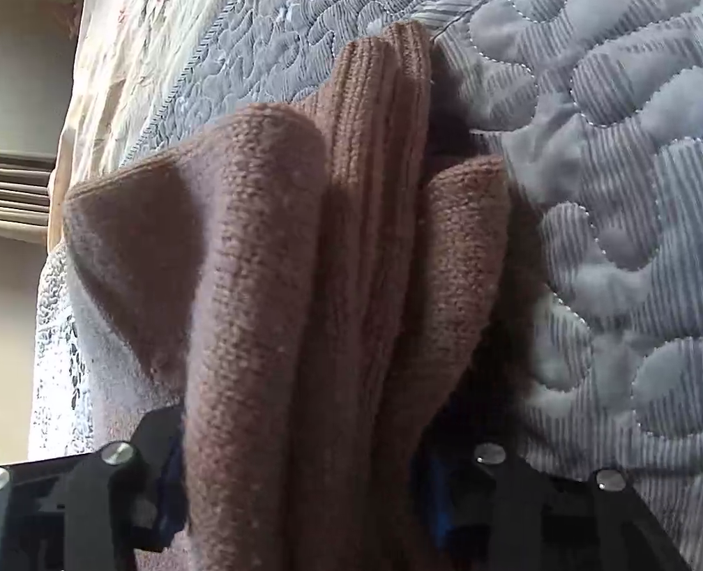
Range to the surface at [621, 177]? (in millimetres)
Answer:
68 millimetres from the camera.
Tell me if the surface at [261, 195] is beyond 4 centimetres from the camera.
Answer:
Yes.
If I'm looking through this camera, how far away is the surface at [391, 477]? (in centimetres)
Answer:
8.7 centimetres from the camera.
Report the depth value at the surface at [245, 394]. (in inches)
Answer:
Roughly 2.7 inches from the viewpoint.
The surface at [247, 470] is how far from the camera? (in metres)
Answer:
Maybe 0.067 metres.
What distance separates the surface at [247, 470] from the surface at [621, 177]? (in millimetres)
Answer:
approx 86 millimetres
